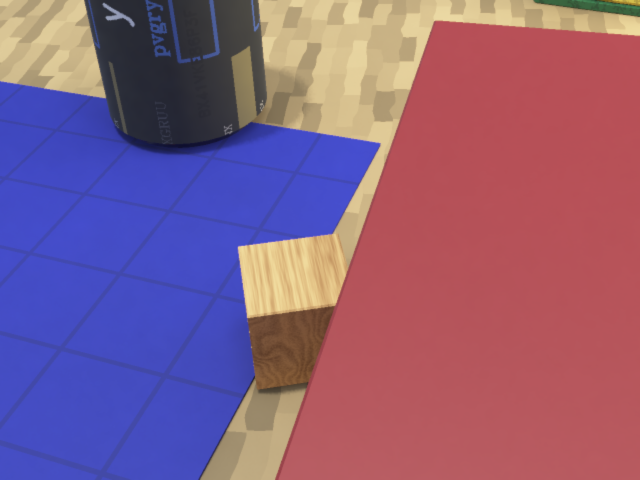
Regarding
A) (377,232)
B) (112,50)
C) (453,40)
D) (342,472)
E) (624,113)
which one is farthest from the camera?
(112,50)

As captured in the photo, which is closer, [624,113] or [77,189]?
[624,113]

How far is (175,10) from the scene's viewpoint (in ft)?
1.144

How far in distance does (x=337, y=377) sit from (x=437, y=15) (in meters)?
0.371

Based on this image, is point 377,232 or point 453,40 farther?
point 453,40

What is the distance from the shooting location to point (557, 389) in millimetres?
157

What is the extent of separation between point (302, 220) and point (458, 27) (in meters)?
0.114

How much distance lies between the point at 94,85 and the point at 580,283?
1.083 feet

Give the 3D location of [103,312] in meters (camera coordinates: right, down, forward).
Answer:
(-0.079, 0.026, 0.316)

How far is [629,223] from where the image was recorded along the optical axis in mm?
192

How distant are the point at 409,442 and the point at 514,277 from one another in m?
0.048

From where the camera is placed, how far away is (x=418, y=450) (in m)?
0.148

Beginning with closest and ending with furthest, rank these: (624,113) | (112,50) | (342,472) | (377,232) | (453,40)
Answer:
(342,472)
(377,232)
(624,113)
(453,40)
(112,50)

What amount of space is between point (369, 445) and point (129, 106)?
0.881 feet

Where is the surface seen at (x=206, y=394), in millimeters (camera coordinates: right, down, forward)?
(-37, 51, 284)

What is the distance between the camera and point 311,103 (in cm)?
42.5

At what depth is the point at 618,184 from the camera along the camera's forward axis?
203mm

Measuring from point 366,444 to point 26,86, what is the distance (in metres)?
0.356

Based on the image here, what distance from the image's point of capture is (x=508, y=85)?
0.240 meters

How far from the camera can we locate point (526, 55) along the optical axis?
0.253 metres

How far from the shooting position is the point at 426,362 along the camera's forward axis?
16.3 centimetres

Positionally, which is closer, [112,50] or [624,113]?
[624,113]

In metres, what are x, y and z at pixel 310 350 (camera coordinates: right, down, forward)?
(-0.003, 0.035, 0.276)
